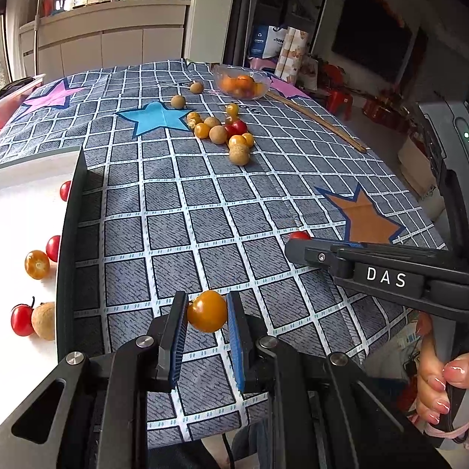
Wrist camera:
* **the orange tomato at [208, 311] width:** 2.1 cm
